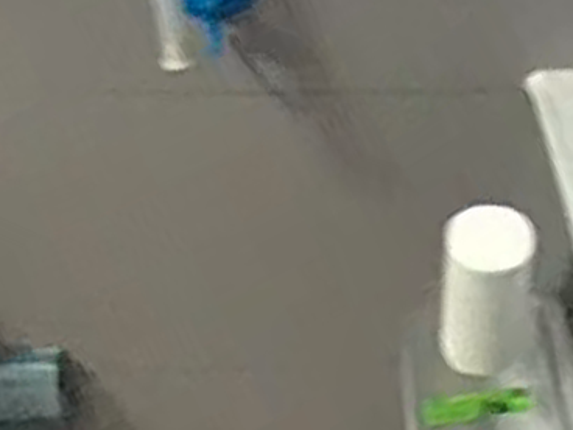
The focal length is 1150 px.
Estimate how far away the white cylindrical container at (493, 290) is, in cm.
87.2
